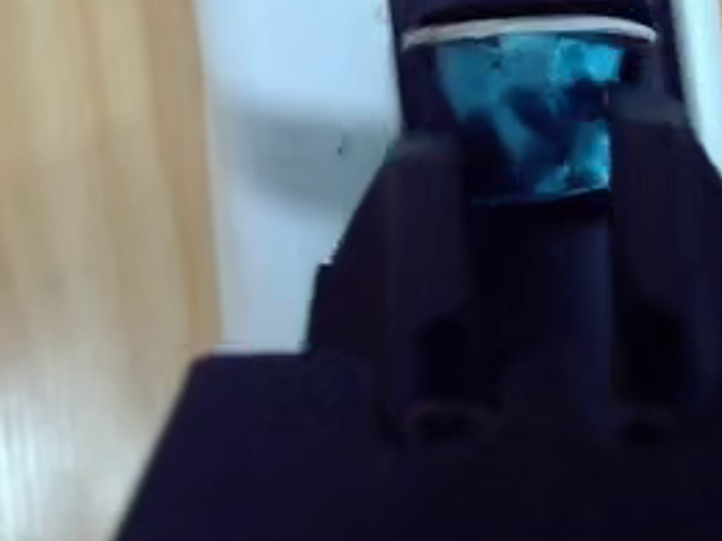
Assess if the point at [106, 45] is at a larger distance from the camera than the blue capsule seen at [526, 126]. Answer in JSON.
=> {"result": true}
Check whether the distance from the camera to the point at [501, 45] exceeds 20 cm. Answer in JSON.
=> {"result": false}
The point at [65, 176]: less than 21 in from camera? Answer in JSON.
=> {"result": true}
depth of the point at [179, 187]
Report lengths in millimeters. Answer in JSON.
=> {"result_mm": 329}
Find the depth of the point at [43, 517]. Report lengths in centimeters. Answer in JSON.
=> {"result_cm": 33.4}
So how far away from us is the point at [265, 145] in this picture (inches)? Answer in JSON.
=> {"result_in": 5.3}
